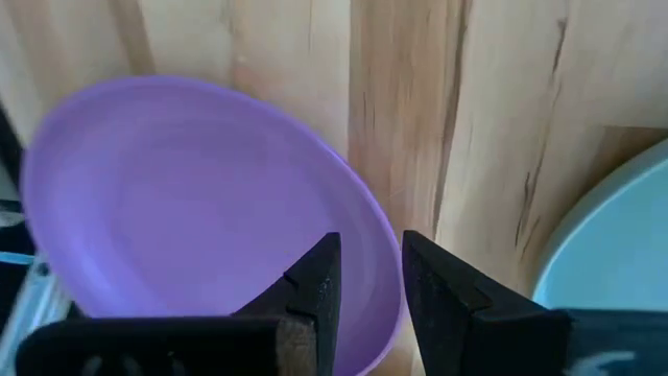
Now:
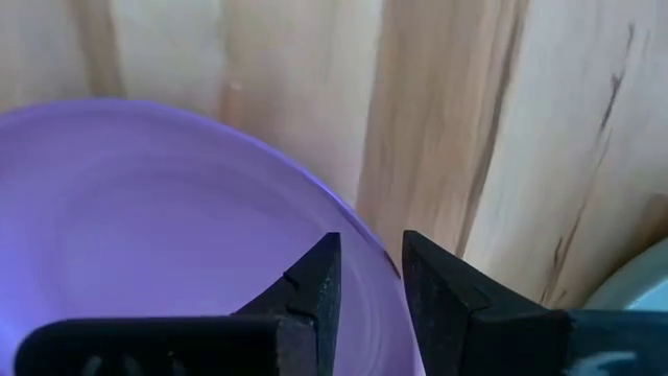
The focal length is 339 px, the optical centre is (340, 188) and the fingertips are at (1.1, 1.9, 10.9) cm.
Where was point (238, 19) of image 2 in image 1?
[241, 7]
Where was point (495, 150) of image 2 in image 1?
[460, 93]
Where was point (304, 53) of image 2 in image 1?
[292, 28]
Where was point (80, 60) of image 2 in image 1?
[120, 45]
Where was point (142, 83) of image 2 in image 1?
[168, 59]
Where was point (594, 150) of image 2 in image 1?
[549, 90]
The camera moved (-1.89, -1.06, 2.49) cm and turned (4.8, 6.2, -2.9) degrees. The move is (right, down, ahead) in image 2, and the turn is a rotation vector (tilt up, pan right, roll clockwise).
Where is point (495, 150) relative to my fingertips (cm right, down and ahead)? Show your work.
Match in image 1: (460, 93)
Lens distortion: small
Without the rotation = (460, 93) rotated by (-4.8, -6.2, 2.9) degrees = (422, 130)
Shift in x = 422 - 495 = -73 px
Pixels from centre = 422 - 340 = 82 px
Depth = (focal length × move right - pixels from centre × move ahead) / shift = (339 × (-1.89) - 82 × 2.49) / (-73) = (-640.71 - 204.18) / (-73) = -844.89 / (-73) = 11.6 cm
Right of the camera = (x - centre x) × depth / focal length = (495 - 340) × 11.6 / 339 = 5.3 cm
Down from the camera = (y - centre y) × depth / focal length = (150 - 188) × 11.6 / 339 = -1.3 cm
Offset = (right, down, depth) - fingertips = (5.3, -1.3, 11.6) - (1.1, 1.9, 10.9) = (4.2, -3.2, 0.7) cm
Between the fingers? no
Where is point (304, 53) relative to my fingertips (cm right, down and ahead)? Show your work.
Match in image 1: (292, 28)
Lens distortion: small
Without the rotation = (292, 28) rotated by (-4.8, -6.2, 2.9) degrees = (264, 56)
Shift in x = 264 - 304 = -40 px
Pixels from centre = 264 - 340 = -76 px
Depth = (focal length × move right - pixels from centre × move ahead) / shift = (339 × (-1.89) - (-76) × 2.49) / (-40) = (-640.71 - (-189.24)) / (-40) = -451.47 / (-40) = 11.3 cm
Right of the camera = (x - centre x) × depth / focal length = (304 - 340) × 11.3 / 339 = -1.2 cm
Down from the camera = (y - centre y) × depth / focal length = (53 - 188) × 11.3 / 339 = -4.5 cm
Offset = (right, down, depth) - fingertips = (-1.2, -4.5, 11.3) - (1.1, 1.9, 10.9) = (-2.3, -6.4, 0.4) cm
Between the fingers? no
